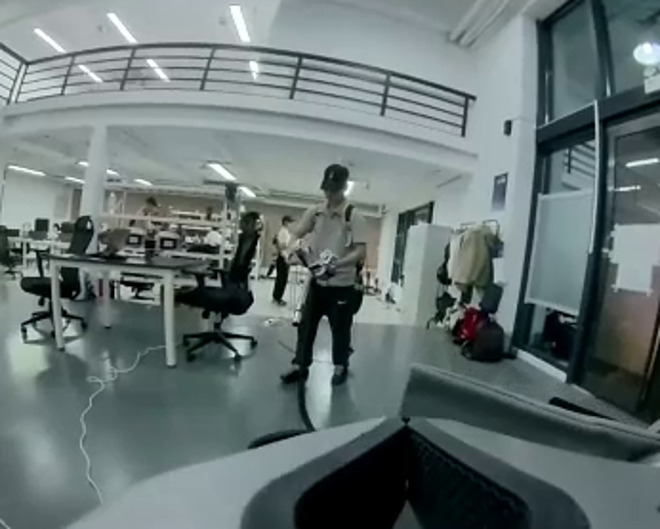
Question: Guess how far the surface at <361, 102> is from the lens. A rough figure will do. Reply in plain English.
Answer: Judging by eye, the surface at <361, 102> is 12 feet from the camera.

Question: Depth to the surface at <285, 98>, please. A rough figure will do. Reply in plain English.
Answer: The camera is separated from the surface at <285, 98> by 12 feet.

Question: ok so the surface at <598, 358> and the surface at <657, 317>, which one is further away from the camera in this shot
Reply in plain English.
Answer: Of the two, the surface at <598, 358> and the surface at <657, 317>, the farther is the surface at <598, 358>.

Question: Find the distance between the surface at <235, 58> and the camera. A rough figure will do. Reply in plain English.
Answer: The camera sees the surface at <235, 58> at a depth of 12 feet.

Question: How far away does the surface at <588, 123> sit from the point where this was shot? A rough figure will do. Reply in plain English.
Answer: From the lens, the surface at <588, 123> is about 6 feet away.

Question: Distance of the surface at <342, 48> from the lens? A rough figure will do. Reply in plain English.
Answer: Looking through the camera, the surface at <342, 48> is about 13 feet away.

